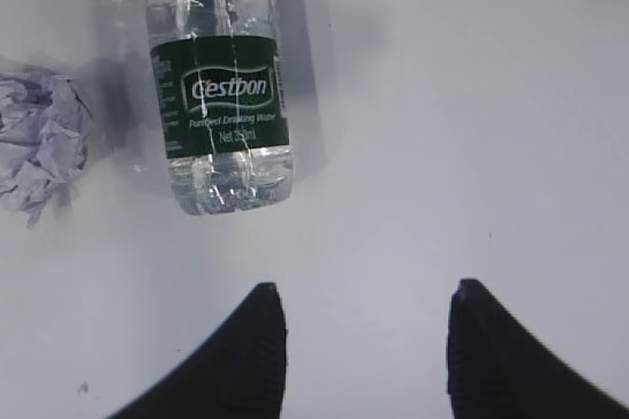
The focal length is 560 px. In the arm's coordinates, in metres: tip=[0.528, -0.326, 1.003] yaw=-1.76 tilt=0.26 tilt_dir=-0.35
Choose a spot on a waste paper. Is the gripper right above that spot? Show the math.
Waste paper: pixel (39, 143)
Spot straight below the gripper: (341, 161)
Error right in the picture ≈ -0.141 m
Error up in the picture ≈ 0.017 m
Picture right, in the arm's axes = (cos(yaw), sin(yaw)) = (cos(-1.76), sin(-1.76)) = (-0.188, -0.982)
Picture up, in the arm's axes = (-sin(yaw), cos(yaw)) = (0.982, -0.188)
Move = error right * picture right + error up * picture up = -0.141 * (-0.188, -0.982) + 0.017 * (0.982, -0.188) = (0.043, 0.135) m
New position = tip + move = (0.528, -0.326) + (0.043, 0.135) = (0.571, -0.191) m
Length of the move = sqrt(0.043^2 + 0.135^2) = 0.142 m
Lined up (within 0.02 m)? 0.142 >= 0.02, so no
